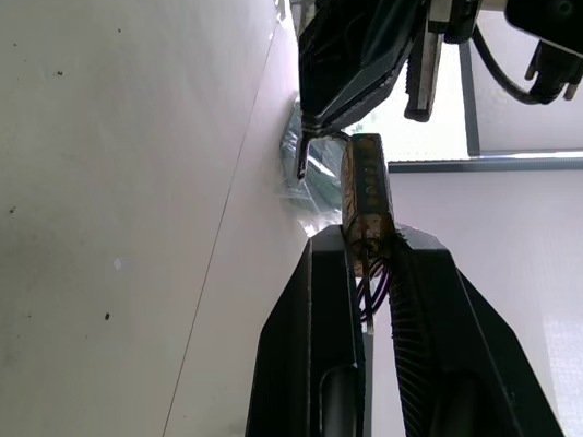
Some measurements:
In this picture, how far from the camera is the point at (50, 403)? (in cm)
=> ~18.6cm
In this picture, how far from the camera is the point at (270, 211)? (in cm)
=> ~50.5cm
In this picture, how far from the camera is the point at (149, 21)? (in cm)
=> ~26.7cm
In this picture, how far from the camera is the point at (180, 56)? (in cm)
=> ~31.0cm
In this picture, how far from the camera is the point at (51, 243)? (in cm)
=> ~18.8cm
In this picture, how far from the camera is the point at (39, 375)? (in cm)
=> ~18.0cm
How far is the point at (174, 43) from where the picture was taken? (in cm)
=> ~29.9cm
